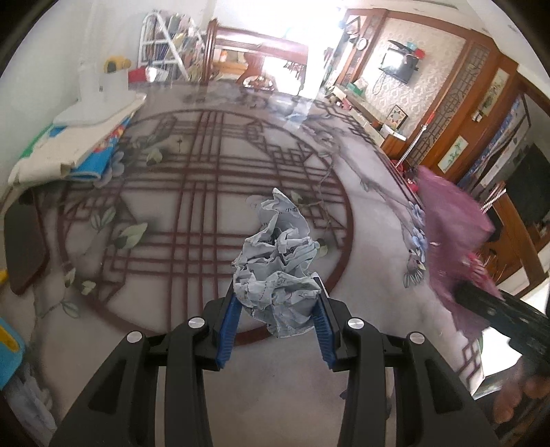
Prompt: Which is closest to the camera between the glossy tabletop at (172, 223) and the spot at pixel (149, 342)? Write 'N/A' for anything that's not in the picture.
Response: the spot at pixel (149, 342)

Prompt: Depth of the spot at pixel (278, 167) from the viewer? No need to be exact.
Response: approx. 0.31 meters

